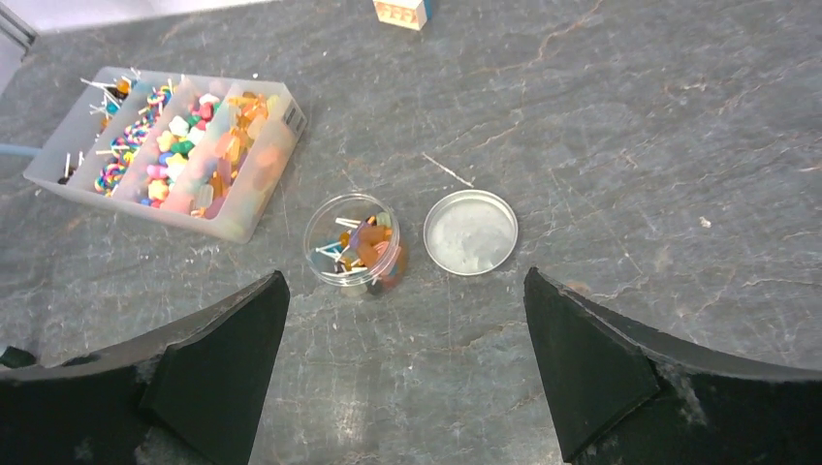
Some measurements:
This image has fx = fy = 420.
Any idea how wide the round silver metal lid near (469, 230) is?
8.7 centimeters
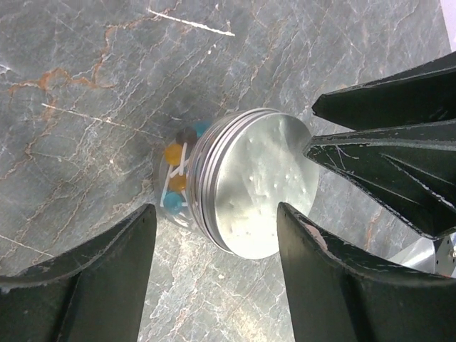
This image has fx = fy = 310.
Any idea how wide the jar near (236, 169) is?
9.6 centimeters
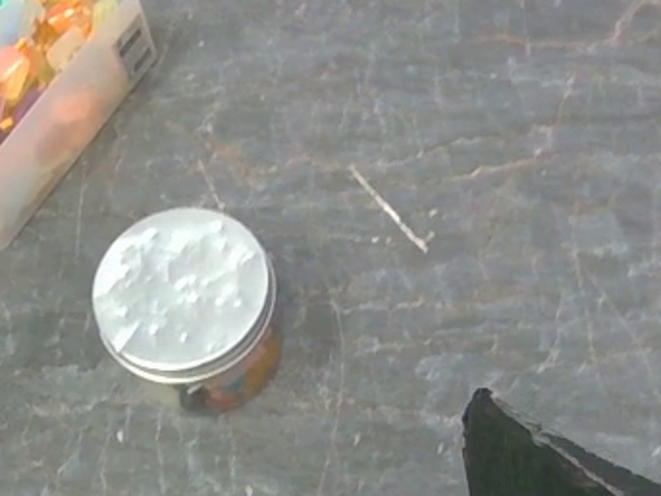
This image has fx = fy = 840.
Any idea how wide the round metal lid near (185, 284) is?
8.1 centimeters
